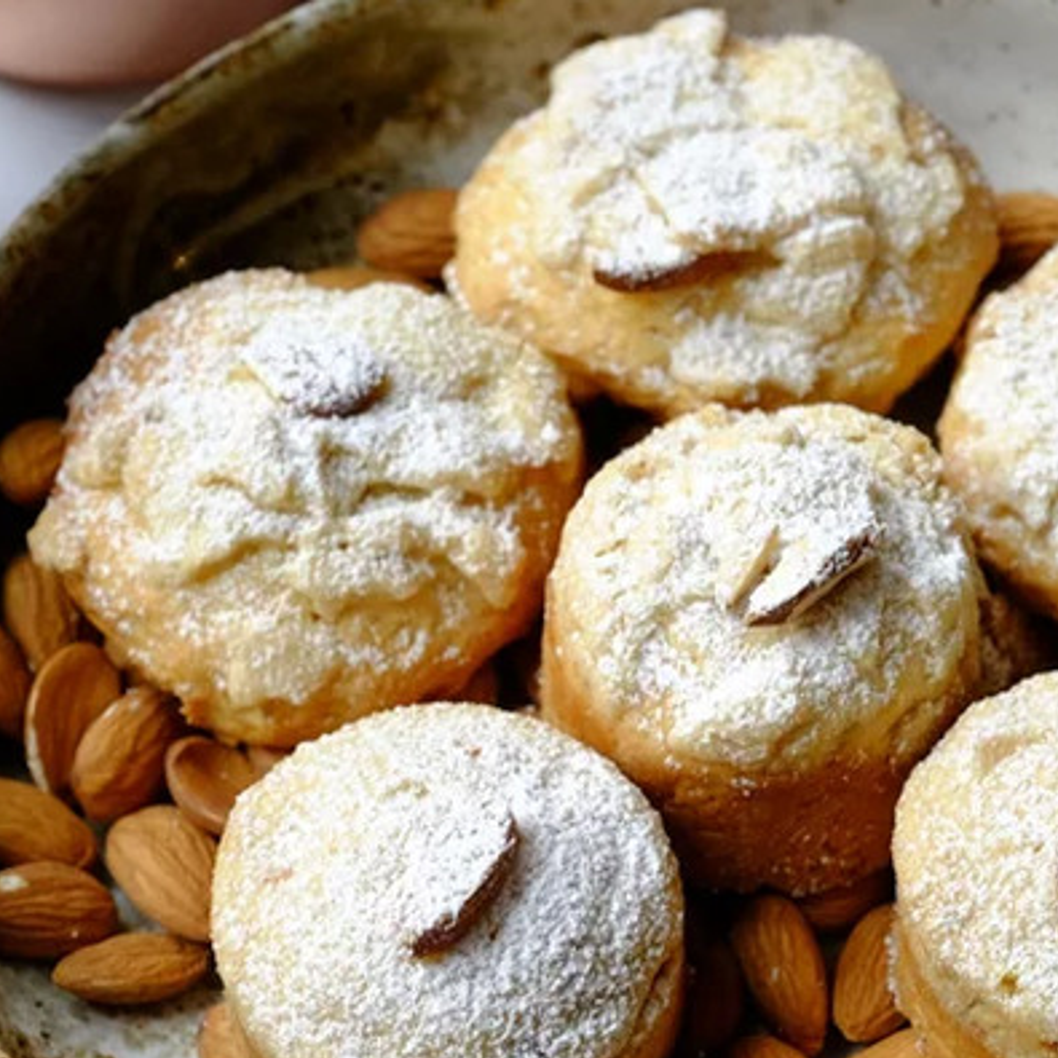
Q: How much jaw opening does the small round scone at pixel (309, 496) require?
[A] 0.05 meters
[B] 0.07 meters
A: [B]
